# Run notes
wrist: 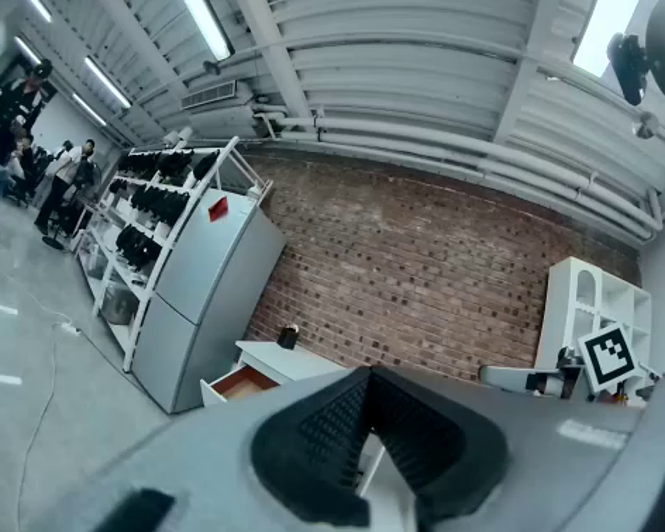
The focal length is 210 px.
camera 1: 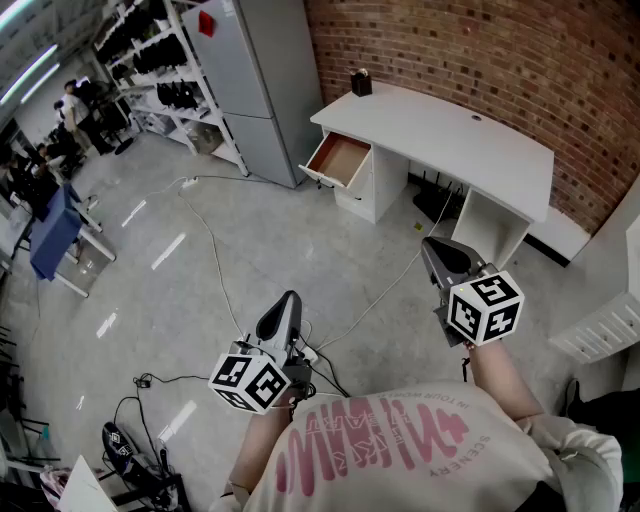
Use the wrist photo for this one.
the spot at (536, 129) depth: 3.6 feet
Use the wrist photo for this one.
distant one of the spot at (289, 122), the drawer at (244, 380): the spot at (289, 122)
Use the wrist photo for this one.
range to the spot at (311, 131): 6.3 feet
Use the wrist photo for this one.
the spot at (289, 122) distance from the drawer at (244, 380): 7.1 feet
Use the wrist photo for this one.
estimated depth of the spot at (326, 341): 5.0 feet
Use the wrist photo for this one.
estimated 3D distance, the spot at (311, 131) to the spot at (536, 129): 6.8 feet
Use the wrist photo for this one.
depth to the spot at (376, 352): 4.6 feet
